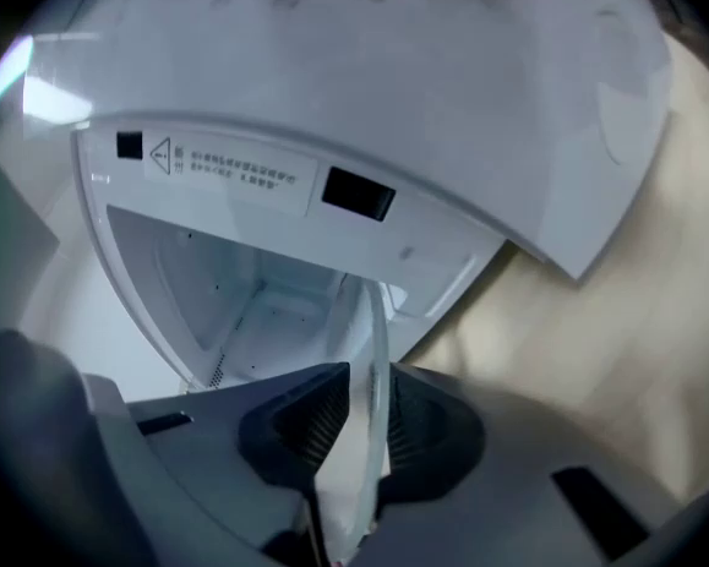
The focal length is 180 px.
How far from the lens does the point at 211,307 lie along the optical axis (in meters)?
0.253

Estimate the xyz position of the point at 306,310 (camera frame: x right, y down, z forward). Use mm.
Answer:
(-110, 62, 420)

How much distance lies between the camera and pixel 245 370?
283mm

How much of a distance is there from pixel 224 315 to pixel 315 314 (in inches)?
7.44

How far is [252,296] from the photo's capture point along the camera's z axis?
1.251ft

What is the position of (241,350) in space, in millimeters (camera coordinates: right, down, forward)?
(-203, 123, 301)

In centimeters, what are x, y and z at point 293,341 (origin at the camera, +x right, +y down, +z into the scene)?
(-12.4, 11.6, 36.0)

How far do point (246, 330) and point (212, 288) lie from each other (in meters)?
0.114

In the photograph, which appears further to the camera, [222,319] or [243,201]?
[222,319]

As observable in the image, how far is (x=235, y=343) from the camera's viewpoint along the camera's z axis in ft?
0.988

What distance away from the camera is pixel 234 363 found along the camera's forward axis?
0.914ft

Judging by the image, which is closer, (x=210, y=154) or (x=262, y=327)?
(x=210, y=154)

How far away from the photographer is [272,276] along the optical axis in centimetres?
41.3

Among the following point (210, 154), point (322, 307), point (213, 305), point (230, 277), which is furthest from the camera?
point (322, 307)

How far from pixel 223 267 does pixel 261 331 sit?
0.145 metres

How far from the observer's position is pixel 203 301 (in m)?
0.232

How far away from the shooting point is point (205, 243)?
0.679ft

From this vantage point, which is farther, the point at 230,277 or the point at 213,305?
the point at 230,277

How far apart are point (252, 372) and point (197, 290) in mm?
165

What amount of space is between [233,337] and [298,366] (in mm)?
131

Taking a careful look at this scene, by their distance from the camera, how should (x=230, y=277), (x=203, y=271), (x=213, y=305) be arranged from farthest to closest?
1. (x=230, y=277)
2. (x=213, y=305)
3. (x=203, y=271)

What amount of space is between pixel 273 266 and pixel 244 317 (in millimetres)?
126

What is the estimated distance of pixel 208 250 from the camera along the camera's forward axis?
22.0 cm
